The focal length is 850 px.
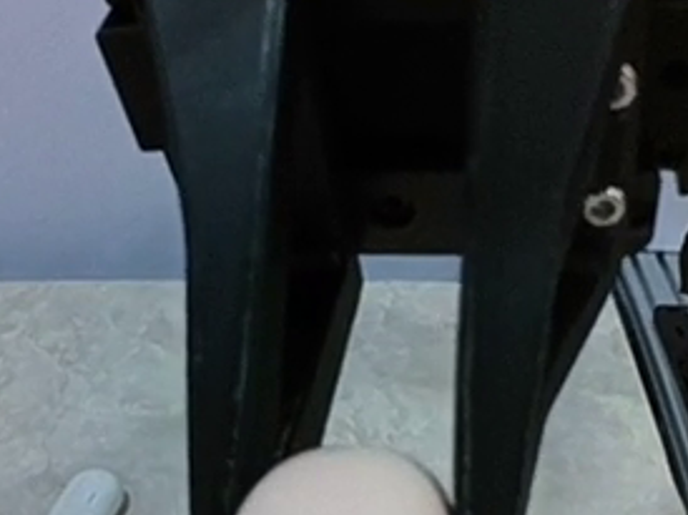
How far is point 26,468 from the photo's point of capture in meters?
0.573

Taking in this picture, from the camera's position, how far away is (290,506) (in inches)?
2.59

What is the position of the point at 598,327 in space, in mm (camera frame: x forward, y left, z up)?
(714, -220, -58)

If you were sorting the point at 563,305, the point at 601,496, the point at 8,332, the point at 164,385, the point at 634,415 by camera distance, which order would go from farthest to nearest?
the point at 8,332 → the point at 164,385 → the point at 634,415 → the point at 601,496 → the point at 563,305

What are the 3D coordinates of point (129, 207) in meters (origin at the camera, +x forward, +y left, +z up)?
(0.847, 0.216, 0.053)

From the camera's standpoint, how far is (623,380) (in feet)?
2.114

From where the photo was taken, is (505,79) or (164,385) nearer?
(505,79)

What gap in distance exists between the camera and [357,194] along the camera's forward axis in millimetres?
140

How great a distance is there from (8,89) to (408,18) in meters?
0.780

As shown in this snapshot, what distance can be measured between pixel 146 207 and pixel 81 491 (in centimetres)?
38.1

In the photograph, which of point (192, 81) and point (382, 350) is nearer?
point (192, 81)

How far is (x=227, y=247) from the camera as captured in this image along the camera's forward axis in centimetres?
8.7

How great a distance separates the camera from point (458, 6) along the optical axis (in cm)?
11.2

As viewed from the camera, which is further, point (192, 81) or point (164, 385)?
point (164, 385)

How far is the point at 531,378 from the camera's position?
7.7 centimetres

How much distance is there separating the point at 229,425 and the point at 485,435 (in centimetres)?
2.4

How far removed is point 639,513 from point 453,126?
45.8 centimetres

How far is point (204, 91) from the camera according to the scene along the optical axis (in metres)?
0.094

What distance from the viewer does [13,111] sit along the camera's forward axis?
0.812m

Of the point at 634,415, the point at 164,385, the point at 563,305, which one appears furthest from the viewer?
the point at 164,385

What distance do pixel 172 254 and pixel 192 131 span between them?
79.1 cm

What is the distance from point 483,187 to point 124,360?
2.123 ft

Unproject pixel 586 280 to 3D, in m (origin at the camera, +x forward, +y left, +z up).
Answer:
(0.121, -0.035, -0.003)
